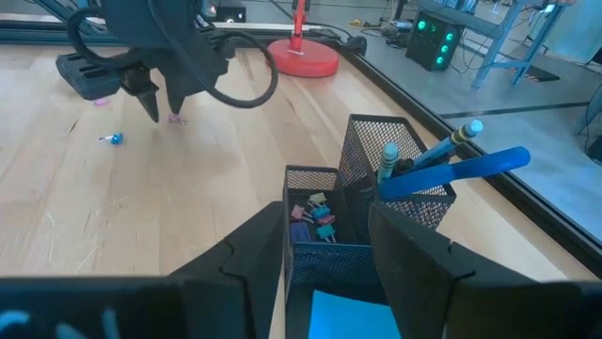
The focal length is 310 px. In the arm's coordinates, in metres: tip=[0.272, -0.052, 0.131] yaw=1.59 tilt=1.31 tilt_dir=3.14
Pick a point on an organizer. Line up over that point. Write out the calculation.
Organizer: at (354, 203)
Where the gripper would land: below the picture
Error right in the picture: about 0.049 m
Error up in the picture: about 0.131 m
Picture right, in the arm's axes = (cos(yaw), sin(yaw)) = (cos(1.59), sin(1.59)) = (-0.019, 1.000)
Picture up, in the arm's axes = (-sin(yaw), cos(yaw)) = (-1.000, -0.019)
Move = error right * picture right + error up * picture up = 0.049 * (-0.019, 1.000) + 0.131 * (-1.000, -0.019) = (-0.132, 0.047) m
Target = tip + move = (0.272, -0.052) + (-0.132, 0.047) = (0.140, -0.005) m
Length of the move = sqrt((-0.132)^2 + 0.047^2) = 0.140 m
Lined up already (within 0.02 m)? 0.140 >= 0.02, so no
